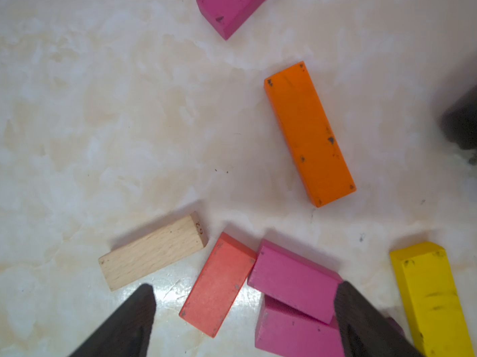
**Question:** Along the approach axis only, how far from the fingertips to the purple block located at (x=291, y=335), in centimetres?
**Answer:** 2.8 centimetres in the pointing direction.

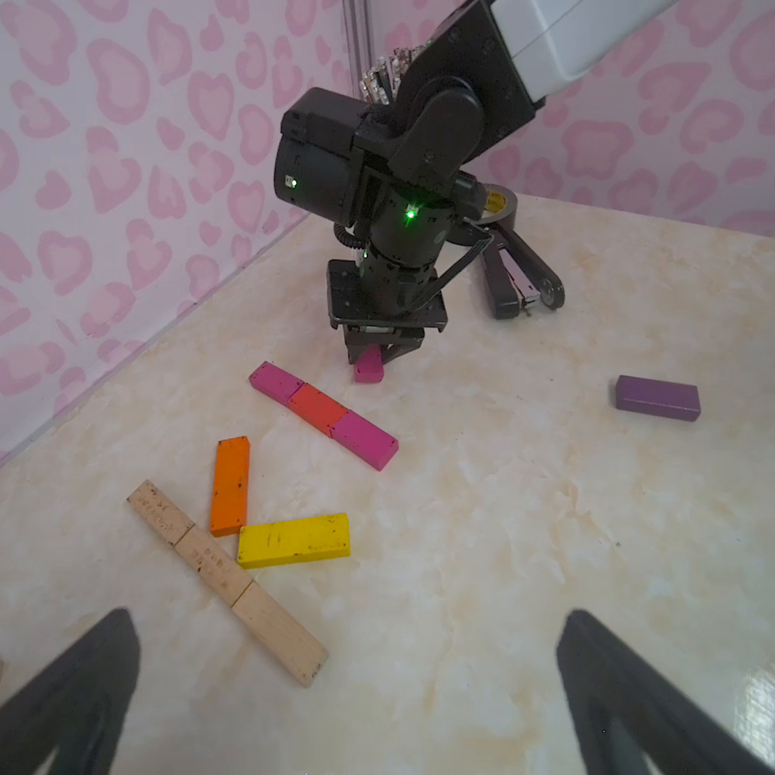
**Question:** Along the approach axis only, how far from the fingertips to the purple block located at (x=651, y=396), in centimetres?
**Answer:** 26.9 centimetres in the pointing direction.

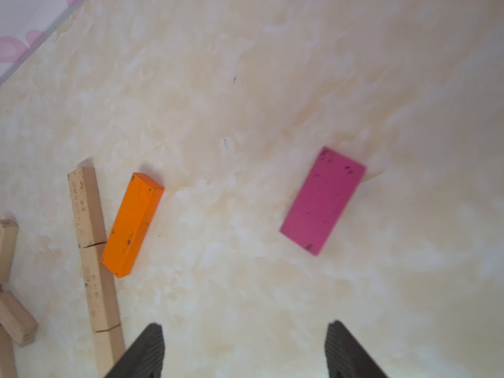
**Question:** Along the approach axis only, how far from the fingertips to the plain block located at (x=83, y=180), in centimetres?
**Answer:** 17.8 centimetres in the pointing direction.

